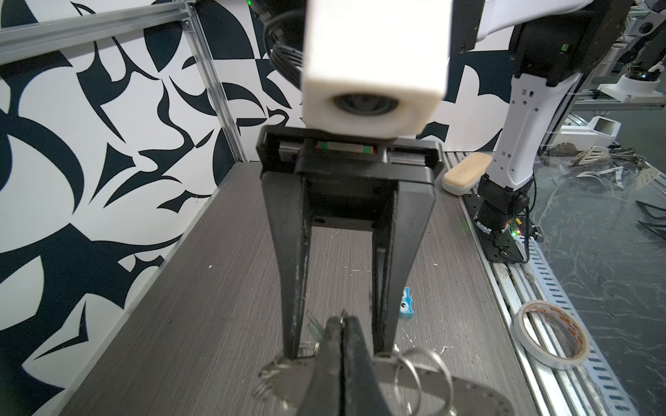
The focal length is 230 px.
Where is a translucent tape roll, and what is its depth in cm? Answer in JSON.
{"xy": [556, 361], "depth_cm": 35.5}
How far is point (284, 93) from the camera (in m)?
0.721
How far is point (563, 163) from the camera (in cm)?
71.5
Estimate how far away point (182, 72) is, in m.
0.614
